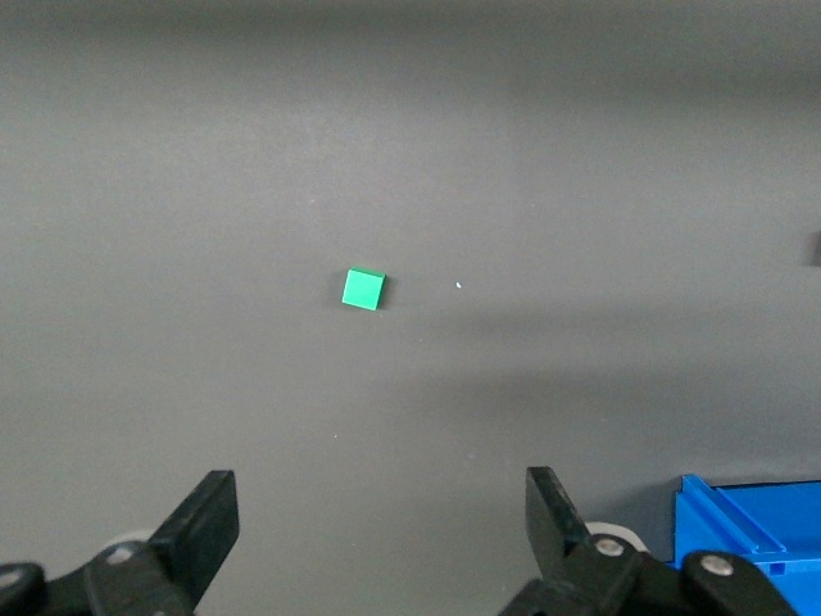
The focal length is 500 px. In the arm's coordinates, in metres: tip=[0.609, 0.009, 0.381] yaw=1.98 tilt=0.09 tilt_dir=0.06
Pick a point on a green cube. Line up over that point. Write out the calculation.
Green cube: pixel (362, 289)
Going straight down, the gripper lands at: (416, 308)
Offset right in the image ≈ -0.053 m
Offset up in the image ≈ 0.026 m
Image right, in the arm's axes = (cos(yaw), sin(yaw)) = (cos(1.98), sin(1.98)) = (-0.398, 0.917)
Image up, in the arm's axes = (-sin(yaw), cos(yaw)) = (-0.917, -0.398)
Move = offset right × image right + offset up × image up = -0.053 × (-0.398, 0.917) + 0.026 × (-0.917, -0.398) = (-0.003, -0.059) m
Target = tip + move = (0.609, 0.009) + (-0.003, -0.059) = (0.606, -0.050) m
Length of the move = √((-0.003)² + (-0.059)²) = 0.059 m
Already lined up (within 0.02 m)? 0.059 ≥ 0.02, so no
